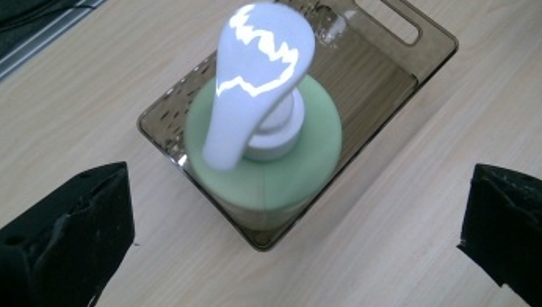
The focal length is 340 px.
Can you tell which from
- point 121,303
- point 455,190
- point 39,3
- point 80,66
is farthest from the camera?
point 39,3

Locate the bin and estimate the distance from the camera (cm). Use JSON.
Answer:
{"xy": [395, 69], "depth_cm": 38.8}

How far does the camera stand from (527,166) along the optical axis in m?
0.362

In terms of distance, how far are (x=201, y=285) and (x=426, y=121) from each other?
291 millimetres

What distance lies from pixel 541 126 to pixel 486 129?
0.063 m

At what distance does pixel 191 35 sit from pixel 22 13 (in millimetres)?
1060

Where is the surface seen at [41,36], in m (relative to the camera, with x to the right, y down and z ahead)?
(-0.737, -0.375, 1.077)

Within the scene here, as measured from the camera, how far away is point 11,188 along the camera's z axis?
0.342 m

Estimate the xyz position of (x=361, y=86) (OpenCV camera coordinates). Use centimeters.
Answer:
(10.1, -7.4, 38.2)

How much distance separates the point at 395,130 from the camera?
36.9 cm

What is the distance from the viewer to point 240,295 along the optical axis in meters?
0.320

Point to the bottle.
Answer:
(267, 163)

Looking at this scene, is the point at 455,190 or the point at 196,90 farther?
the point at 455,190

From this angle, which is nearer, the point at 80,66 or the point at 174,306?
the point at 174,306

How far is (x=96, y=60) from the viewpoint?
383 mm

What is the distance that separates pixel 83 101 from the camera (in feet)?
1.213

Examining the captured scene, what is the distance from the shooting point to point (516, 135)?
372 millimetres

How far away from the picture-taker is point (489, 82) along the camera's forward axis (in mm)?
389

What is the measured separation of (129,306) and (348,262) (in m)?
0.213
